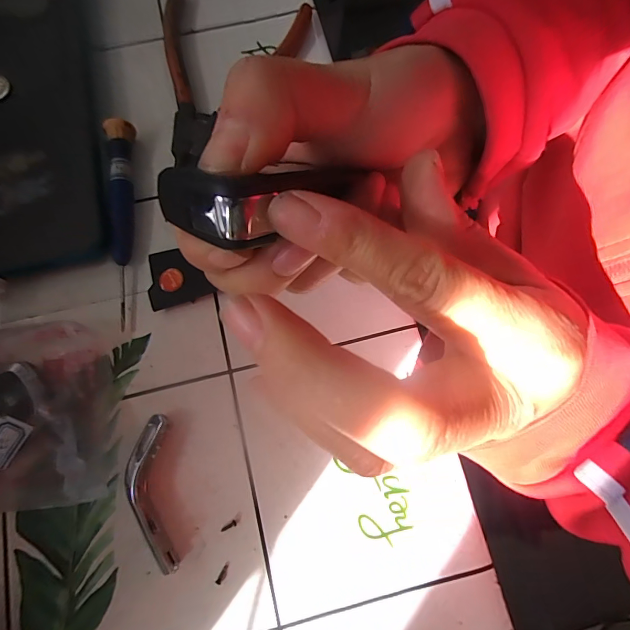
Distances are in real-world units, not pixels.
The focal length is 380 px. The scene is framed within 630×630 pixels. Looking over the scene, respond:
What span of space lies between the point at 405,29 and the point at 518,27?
1.325 m

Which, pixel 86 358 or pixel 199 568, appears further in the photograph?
pixel 86 358

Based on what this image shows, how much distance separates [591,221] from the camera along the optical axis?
170 mm

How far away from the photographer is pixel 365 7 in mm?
1121

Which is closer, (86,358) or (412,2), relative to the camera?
(86,358)

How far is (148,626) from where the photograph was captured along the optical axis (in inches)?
6.93

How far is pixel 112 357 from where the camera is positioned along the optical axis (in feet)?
0.675

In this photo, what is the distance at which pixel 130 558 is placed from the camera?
0.182m

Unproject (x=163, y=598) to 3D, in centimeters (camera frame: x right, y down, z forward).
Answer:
(-7.1, 13.3, 17.8)

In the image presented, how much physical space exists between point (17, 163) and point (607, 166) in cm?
29.9

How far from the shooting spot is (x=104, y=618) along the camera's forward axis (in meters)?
0.176

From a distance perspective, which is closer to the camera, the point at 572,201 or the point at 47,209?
the point at 572,201

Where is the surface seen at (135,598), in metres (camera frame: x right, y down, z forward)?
(-0.084, 0.133, 0.178)

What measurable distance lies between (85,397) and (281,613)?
14.3cm

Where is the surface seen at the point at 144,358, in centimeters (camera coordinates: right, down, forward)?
(-9.2, 2.4, 20.6)

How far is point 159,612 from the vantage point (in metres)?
0.177

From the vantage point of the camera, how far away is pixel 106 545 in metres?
0.184

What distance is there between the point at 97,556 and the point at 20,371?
0.098m

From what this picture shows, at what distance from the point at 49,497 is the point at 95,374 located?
0.196 ft

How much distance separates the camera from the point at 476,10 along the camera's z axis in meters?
0.148

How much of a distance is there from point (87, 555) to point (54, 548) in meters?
0.017

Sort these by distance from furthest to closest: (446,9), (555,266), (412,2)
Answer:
(412,2) > (555,266) > (446,9)

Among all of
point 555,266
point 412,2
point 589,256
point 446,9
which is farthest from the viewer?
point 412,2
